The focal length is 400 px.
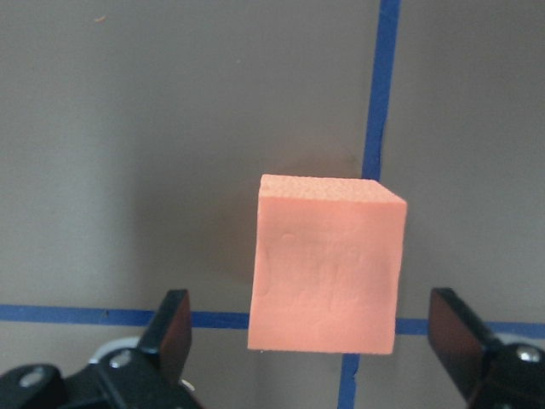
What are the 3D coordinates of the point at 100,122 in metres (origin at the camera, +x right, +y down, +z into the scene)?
(-0.092, -0.042, 0.206)

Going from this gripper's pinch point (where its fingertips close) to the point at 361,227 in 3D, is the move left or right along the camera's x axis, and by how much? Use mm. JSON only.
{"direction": "right", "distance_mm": 21}

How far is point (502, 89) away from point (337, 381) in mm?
187

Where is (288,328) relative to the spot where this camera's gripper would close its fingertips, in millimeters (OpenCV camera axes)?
(-8, 13, 6)

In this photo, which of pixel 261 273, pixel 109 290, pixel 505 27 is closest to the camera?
pixel 261 273

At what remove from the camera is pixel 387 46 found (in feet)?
0.656

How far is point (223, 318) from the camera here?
0.751 ft

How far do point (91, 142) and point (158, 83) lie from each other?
4.7 cm

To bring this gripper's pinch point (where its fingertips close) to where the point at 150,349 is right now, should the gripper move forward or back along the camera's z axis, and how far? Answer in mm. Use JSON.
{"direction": "back", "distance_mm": 50}

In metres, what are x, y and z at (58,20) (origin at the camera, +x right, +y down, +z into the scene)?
(-0.109, -0.090, 0.195)

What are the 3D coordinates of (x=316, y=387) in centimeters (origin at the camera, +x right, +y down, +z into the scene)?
(2.2, 11.1, 24.0)

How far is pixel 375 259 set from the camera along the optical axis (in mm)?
160

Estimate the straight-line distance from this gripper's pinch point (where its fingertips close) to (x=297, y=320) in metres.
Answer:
0.012

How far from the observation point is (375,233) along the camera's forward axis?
158 millimetres

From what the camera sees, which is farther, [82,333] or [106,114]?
[82,333]

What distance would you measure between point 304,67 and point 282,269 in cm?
10.4

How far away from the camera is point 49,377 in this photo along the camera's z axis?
94 millimetres

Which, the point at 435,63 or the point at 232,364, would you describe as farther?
the point at 232,364

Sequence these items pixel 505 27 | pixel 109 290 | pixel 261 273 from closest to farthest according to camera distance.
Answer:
pixel 261 273 → pixel 505 27 → pixel 109 290

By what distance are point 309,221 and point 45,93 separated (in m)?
0.152

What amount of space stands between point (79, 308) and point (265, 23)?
0.608 ft

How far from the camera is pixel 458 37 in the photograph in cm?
20.0

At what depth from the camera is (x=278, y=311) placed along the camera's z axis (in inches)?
6.46

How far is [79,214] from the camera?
21.5cm

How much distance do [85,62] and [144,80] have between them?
0.030 meters

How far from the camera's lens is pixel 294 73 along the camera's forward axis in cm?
20.2

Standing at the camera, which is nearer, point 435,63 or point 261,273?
point 261,273
